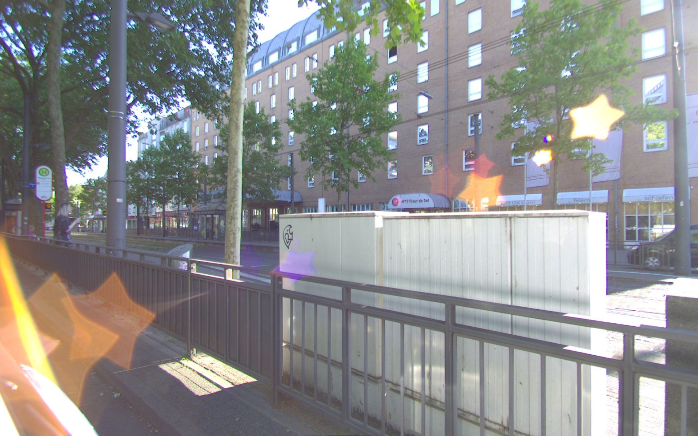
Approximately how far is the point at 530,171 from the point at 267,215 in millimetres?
35201

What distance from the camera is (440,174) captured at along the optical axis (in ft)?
103

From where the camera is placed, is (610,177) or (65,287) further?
(610,177)

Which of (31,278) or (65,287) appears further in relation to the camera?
(31,278)

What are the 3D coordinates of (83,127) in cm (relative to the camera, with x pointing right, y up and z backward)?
(-1403, 468, -1953)

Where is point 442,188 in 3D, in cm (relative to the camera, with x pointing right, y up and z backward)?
(853, 241, -3125)

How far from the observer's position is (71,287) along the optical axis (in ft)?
25.4

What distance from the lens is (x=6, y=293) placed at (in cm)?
798

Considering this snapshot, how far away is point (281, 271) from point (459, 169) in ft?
72.1

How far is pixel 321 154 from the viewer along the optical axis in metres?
20.6

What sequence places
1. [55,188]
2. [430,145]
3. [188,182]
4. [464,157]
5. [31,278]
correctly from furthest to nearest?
1. [188,182]
2. [430,145]
3. [464,157]
4. [55,188]
5. [31,278]

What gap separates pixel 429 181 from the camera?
32204 mm

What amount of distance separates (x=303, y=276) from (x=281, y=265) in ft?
11.8

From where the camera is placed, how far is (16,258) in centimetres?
1335

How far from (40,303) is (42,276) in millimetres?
4105

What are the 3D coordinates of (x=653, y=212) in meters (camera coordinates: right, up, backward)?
(18.85, 0.28, -22.03)

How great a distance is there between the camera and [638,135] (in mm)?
22363

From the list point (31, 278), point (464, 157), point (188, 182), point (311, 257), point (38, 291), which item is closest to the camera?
point (38, 291)

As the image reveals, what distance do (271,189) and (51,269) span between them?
70.7ft

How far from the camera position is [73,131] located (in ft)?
63.7

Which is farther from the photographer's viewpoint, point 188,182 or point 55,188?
point 188,182

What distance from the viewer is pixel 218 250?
989 inches

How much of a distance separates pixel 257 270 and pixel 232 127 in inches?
378
